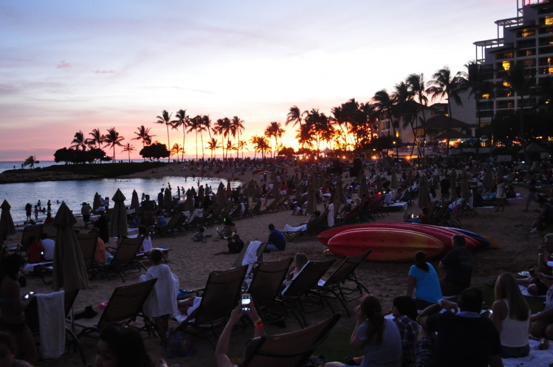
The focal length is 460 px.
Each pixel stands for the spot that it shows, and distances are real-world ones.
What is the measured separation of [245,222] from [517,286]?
16.2 m

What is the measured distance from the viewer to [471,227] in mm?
15005

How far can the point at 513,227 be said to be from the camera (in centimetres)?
1424

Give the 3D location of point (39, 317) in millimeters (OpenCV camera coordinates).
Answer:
(-2649, 1495, 5136)

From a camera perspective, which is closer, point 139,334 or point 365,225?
point 139,334

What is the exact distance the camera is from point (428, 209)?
14.1m

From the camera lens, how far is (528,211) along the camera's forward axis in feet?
57.8

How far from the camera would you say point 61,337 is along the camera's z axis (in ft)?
17.2

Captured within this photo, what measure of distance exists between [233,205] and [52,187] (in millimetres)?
68587

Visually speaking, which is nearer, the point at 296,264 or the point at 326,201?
the point at 296,264

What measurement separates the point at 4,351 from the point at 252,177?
66.6 metres

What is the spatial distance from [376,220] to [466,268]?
11398 mm

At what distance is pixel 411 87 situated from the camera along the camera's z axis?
66091 mm

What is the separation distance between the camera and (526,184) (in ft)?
93.1

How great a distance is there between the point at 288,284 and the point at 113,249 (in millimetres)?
7870

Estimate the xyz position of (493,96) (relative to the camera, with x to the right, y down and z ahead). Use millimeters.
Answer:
(29905, -12027, 62369)

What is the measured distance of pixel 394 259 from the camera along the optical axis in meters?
10.3

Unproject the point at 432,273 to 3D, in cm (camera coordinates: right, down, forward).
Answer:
(198, 114, 581)

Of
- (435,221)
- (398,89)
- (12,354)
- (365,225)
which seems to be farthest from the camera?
(398,89)

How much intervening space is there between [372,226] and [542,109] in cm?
5390

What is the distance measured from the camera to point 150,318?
239 inches

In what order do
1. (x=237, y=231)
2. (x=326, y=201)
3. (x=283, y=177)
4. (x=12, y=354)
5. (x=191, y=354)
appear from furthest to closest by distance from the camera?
1. (x=283, y=177)
2. (x=326, y=201)
3. (x=237, y=231)
4. (x=191, y=354)
5. (x=12, y=354)

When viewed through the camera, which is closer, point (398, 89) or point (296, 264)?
point (296, 264)
